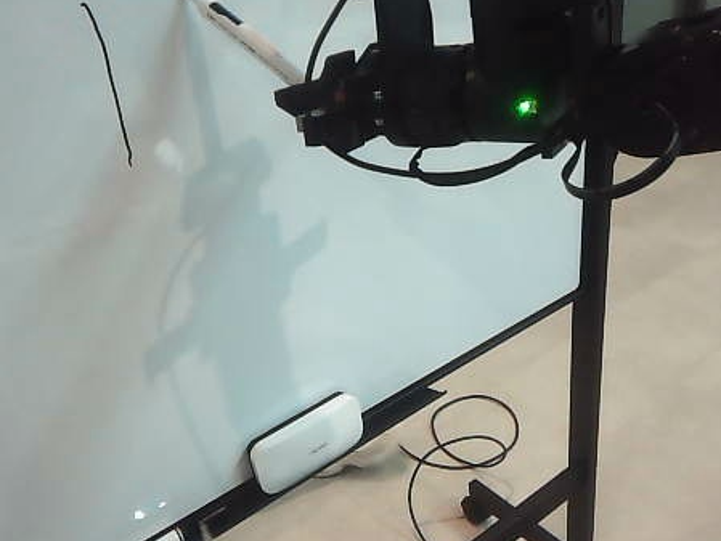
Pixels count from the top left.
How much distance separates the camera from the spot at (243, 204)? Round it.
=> Its depth is about 64cm.
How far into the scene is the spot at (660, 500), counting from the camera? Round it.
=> That's 151cm.
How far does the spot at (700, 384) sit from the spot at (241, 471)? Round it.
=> Close to 143cm.
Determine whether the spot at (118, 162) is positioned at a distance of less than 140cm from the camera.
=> yep
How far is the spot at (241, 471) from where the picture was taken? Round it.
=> The depth is 74cm.
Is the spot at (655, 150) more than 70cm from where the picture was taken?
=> nope
